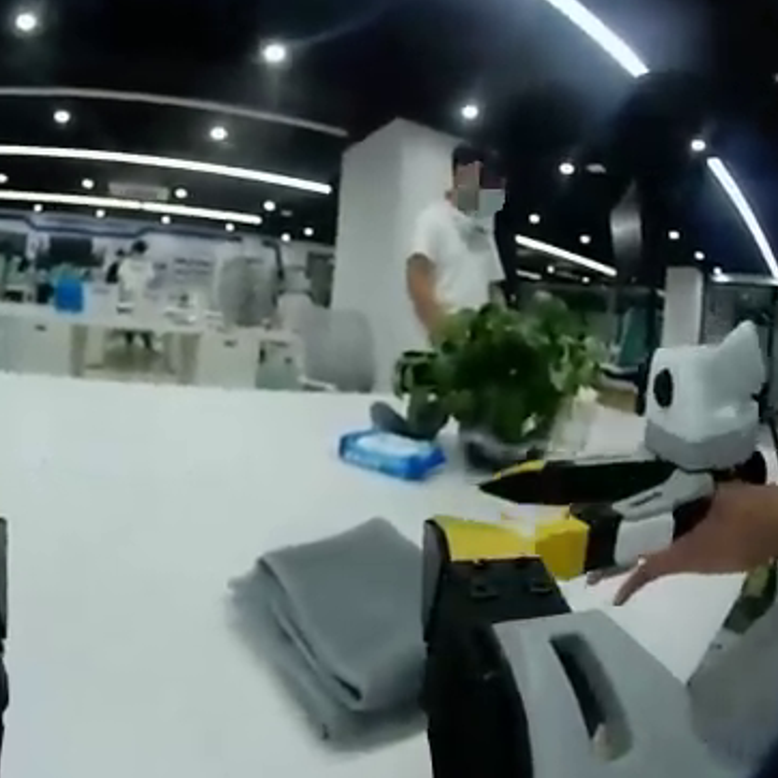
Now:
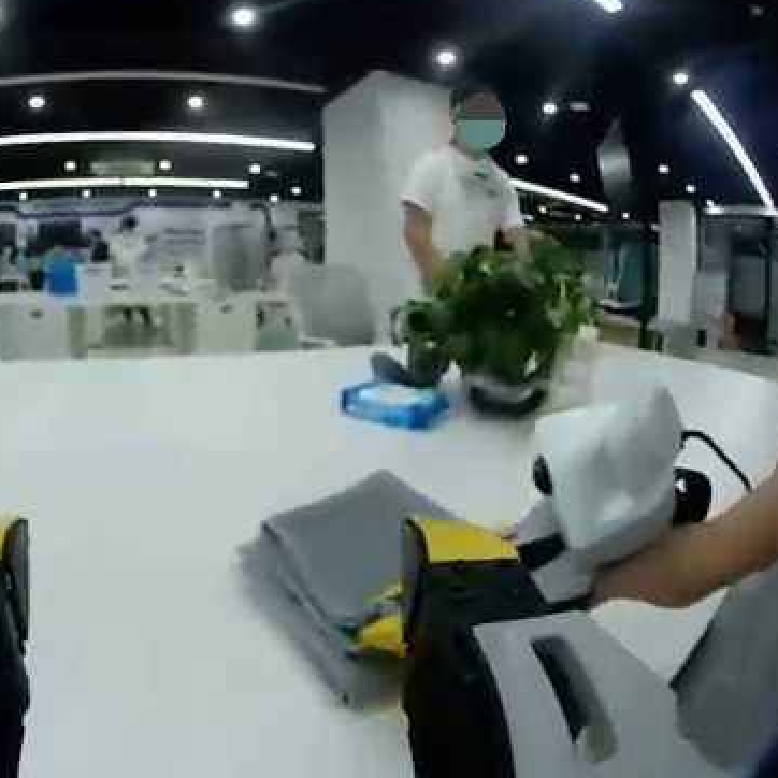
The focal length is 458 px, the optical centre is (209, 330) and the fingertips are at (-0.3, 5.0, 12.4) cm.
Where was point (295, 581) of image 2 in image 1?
[288, 618]
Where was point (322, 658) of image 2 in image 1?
[308, 694]
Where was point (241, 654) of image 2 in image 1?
[228, 684]
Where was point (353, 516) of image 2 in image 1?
[348, 560]
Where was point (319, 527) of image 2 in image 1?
[314, 568]
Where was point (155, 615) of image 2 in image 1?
[143, 638]
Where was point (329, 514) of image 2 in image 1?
[326, 556]
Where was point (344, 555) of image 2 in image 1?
[338, 598]
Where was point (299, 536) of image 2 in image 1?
[295, 574]
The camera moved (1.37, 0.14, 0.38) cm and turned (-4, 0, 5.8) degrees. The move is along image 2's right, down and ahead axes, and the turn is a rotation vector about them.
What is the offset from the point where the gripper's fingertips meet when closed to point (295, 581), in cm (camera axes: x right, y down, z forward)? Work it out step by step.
Same point in image 1: (288, 618)
Lens distortion: too large to triangulate
Estimated depth ≈ 28.5 cm
Right of the camera ≈ 6.1 cm
Down from the camera ≈ 17.8 cm
Offset = (right, down, depth) - fingertips = (6.1, 17.8, 28.5) - (-0.3, 5.0, 12.4) = (6.4, 12.8, 16.1) cm
If I closed now, would that point be between the fingertips? no
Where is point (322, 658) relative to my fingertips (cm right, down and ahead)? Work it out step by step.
Same point in image 1: (308, 694)
Lens distortion: too large to triangulate
Estimated depth ≈ 23.3 cm
Right of the camera ≈ 7.3 cm
Down from the camera ≈ 21.2 cm
Offset = (right, down, depth) - fingertips = (7.3, 21.2, 23.3) - (-0.3, 5.0, 12.4) = (7.6, 16.2, 10.9) cm
If I closed now, would that point be between the fingertips? no
